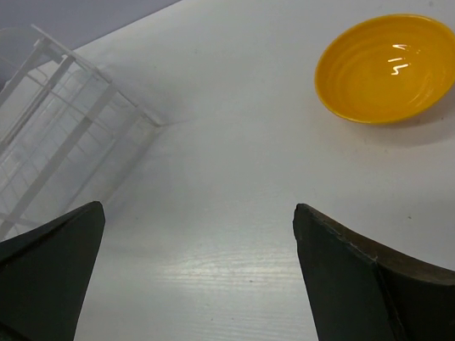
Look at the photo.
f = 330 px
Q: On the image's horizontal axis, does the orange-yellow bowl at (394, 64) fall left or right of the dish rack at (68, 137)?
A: Right
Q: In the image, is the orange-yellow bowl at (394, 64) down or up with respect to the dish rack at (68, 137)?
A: Up
